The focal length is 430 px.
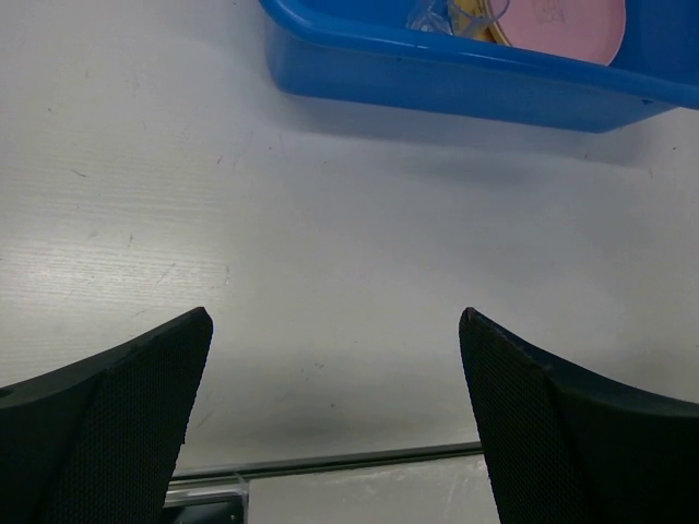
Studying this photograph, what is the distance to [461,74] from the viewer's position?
373 mm

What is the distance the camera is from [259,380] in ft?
1.246

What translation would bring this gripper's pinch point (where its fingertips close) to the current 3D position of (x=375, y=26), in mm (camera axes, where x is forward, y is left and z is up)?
(149, -24, 185)

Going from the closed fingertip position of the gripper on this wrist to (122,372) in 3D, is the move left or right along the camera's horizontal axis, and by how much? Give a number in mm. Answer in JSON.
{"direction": "left", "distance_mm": 43}

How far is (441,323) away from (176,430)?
14.14 inches

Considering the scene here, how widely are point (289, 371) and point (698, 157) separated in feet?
2.193

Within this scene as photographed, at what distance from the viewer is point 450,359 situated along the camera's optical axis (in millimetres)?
446

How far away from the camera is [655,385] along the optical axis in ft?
1.773

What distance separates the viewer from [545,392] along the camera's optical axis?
83mm

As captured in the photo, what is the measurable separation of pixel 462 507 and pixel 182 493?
26.6cm

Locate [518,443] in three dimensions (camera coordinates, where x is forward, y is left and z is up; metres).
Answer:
(0.096, -0.038, -0.040)

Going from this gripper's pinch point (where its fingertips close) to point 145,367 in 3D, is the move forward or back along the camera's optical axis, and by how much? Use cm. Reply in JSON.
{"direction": "back", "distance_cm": 4.8}

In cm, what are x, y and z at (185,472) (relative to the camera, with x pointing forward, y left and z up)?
(35.1, 13.6, -17.0)

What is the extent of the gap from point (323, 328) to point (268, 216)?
0.117 meters

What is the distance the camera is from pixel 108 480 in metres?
0.086

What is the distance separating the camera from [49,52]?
0.356 metres

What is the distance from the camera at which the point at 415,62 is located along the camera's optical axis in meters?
0.349

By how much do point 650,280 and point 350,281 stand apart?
1.376 ft

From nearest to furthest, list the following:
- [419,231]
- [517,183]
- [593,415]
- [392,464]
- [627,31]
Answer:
[593,415] < [392,464] < [419,231] < [517,183] < [627,31]

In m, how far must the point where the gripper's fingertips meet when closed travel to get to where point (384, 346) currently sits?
0.284

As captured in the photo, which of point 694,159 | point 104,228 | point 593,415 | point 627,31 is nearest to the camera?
point 593,415

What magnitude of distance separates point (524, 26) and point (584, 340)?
38.4 cm

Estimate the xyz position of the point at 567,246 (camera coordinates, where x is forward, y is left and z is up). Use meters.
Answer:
(0.519, -0.265, 0.024)

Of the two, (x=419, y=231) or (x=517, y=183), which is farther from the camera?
(x=517, y=183)

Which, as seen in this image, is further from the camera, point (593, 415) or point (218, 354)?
point (218, 354)

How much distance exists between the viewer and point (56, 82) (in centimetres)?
35.5

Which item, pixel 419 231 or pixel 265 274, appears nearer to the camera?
pixel 265 274
